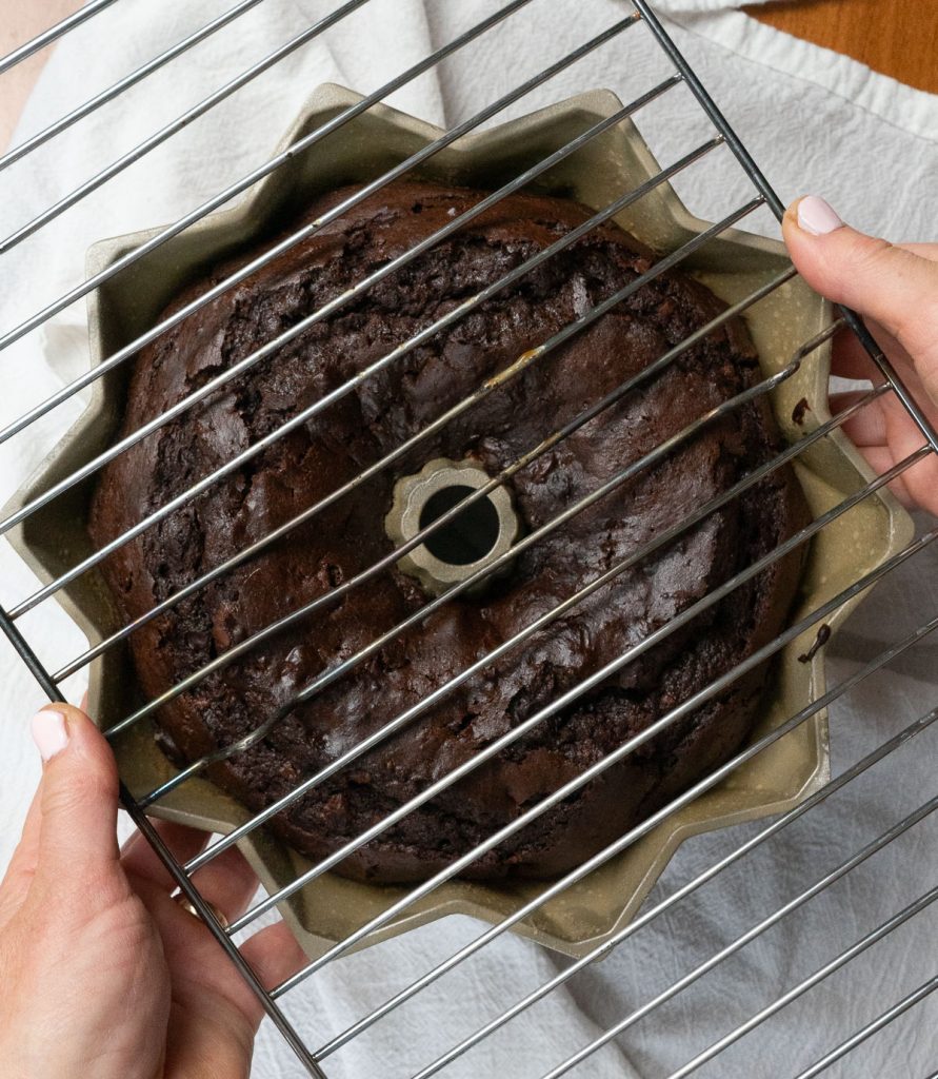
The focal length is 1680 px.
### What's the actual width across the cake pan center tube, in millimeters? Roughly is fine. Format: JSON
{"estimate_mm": 40}

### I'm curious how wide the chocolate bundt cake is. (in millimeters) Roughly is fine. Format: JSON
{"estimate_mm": 204}

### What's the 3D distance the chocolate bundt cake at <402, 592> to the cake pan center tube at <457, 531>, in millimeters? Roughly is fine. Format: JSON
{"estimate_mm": 28}

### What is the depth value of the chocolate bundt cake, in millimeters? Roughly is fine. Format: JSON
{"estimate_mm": 494}

